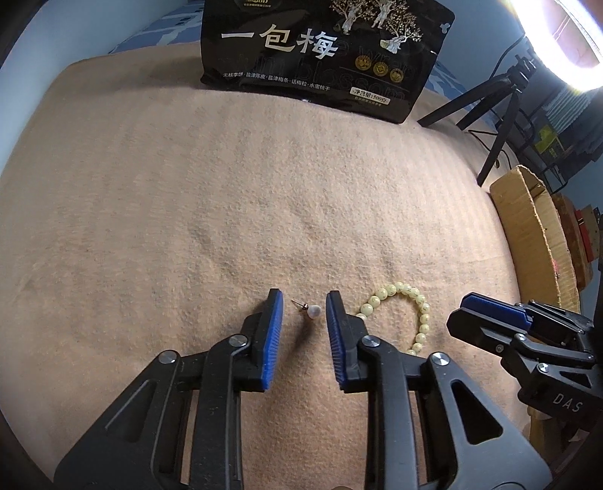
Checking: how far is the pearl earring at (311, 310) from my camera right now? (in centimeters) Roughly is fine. About 13 cm.
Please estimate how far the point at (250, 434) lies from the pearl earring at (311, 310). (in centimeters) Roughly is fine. Looks like 9 cm.
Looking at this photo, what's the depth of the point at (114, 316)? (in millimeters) 98 mm.
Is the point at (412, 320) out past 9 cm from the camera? yes
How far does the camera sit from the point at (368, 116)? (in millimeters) 226 mm or so.
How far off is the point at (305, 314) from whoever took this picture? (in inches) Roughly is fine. Approximately 5 in.
